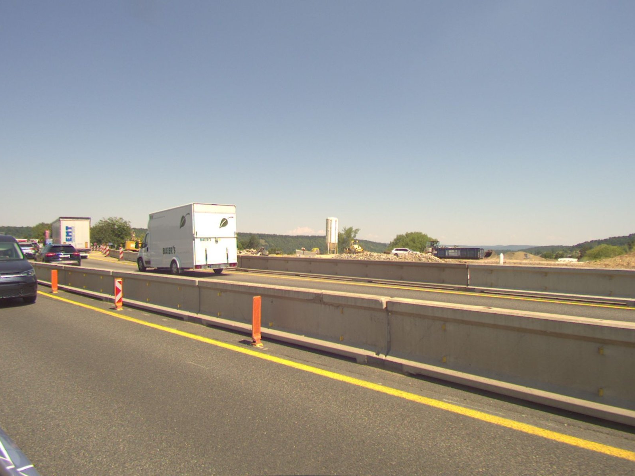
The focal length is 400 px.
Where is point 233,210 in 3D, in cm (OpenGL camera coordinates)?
(-356, 115, -1678)

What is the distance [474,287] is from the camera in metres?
11.4

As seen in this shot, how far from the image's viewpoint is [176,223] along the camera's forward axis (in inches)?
684

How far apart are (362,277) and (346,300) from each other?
173 inches

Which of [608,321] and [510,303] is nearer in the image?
[608,321]

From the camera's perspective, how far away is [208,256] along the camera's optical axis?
51.9 ft

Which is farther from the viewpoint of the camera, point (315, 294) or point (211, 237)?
point (211, 237)

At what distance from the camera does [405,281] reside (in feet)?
43.0

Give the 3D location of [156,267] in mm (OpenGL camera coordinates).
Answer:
(-7849, -1410, -19109)

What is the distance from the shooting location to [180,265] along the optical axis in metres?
16.9

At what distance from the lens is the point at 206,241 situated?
15.8 metres

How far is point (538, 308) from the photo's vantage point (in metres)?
8.63

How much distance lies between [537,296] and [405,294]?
3355 mm

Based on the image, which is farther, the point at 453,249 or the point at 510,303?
the point at 453,249

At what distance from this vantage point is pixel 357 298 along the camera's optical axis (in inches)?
409

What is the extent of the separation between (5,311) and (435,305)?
976 centimetres

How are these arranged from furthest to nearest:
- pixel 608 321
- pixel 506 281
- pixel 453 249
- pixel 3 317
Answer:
pixel 453 249 → pixel 506 281 → pixel 3 317 → pixel 608 321

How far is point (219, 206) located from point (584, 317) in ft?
42.4

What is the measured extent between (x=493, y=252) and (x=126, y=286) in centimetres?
5576

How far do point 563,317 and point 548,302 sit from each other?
2.10 meters

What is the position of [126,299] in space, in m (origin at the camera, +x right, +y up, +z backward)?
(-4.46, -1.39, -9.14)

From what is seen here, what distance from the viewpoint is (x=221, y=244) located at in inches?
640

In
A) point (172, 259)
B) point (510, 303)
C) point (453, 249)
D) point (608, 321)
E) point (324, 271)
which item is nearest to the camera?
point (608, 321)
